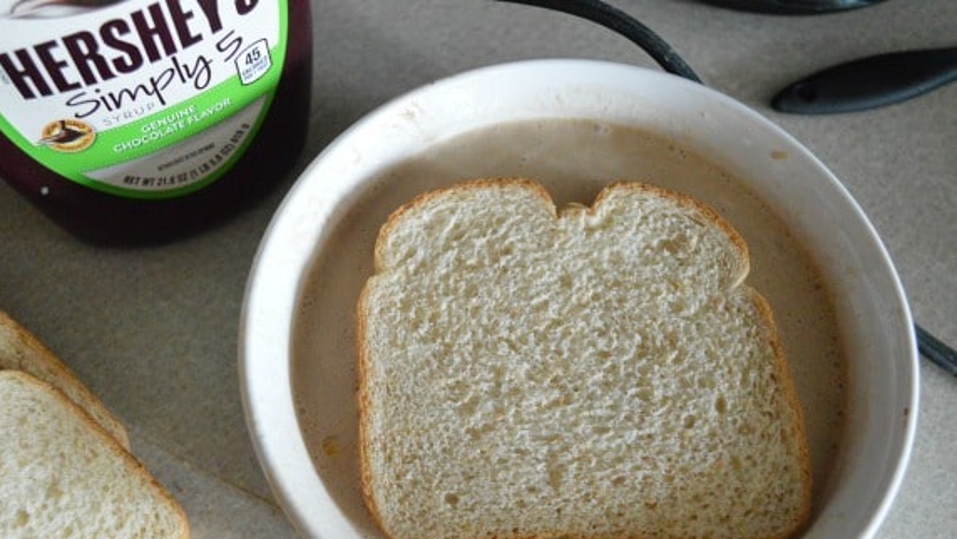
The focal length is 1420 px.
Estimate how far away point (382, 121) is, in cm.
37.3
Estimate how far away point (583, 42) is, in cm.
41.8
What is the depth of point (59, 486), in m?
0.36
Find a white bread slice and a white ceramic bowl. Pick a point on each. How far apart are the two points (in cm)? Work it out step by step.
White bread slice: at (573, 377), depth ≈ 37.0 cm
White ceramic bowl: at (757, 171), depth ≈ 38.3 cm
Gap across the image ≈ 7.5 cm
Depth gap = 38.3 - 37.0 = 1.3 cm
Distance = √(gap across the image² + depth gap²) = √(7.5² + 1.3²) = 7.6 cm
